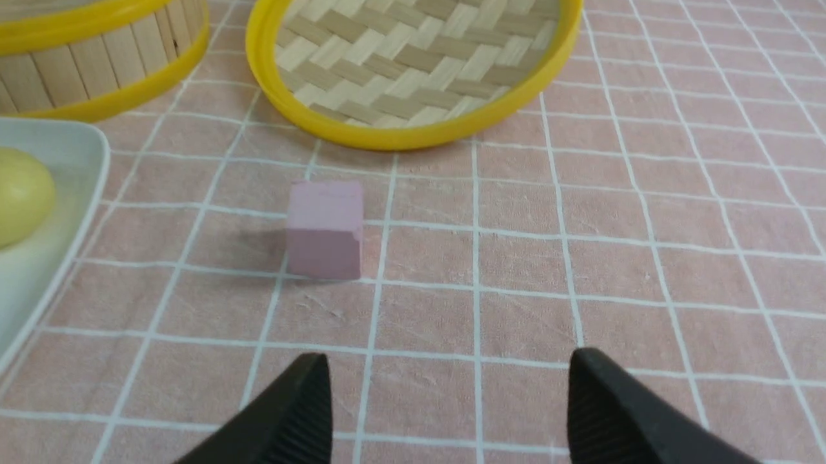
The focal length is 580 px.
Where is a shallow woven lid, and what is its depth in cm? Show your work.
Location: (391, 63)
Edges: (276, 64), (537, 64)
Size in the image = 537 - 276 = 261 px
Actual size ≈ 17.5 cm
Depth = focal length * actual size / size in the image = 580 * 17.5 / 261 = 38.9 cm
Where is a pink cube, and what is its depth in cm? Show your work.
Location: (325, 211)
Edges: (324, 278), (325, 181)
Size in the image = sqrt((325 - 324)^2 + (278 - 181)^2) = 97 px
Actual size ≈ 4.7 cm
Depth = focal length * actual size / size in the image = 580 * 4.7 / 97 = 28.1 cm
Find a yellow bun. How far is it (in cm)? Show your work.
Location: (27, 182)
Edges: (28, 153), (28, 236)
Size in the image = 236 - 153 = 83 px
Actual size ≈ 3.9 cm
Depth = focal length * actual size / size in the image = 580 * 3.9 / 83 = 27.3 cm
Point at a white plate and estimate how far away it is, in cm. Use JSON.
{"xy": [67, 144], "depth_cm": 31.0}
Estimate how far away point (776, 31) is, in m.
0.498
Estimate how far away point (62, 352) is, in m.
0.248
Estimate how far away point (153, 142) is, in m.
0.347
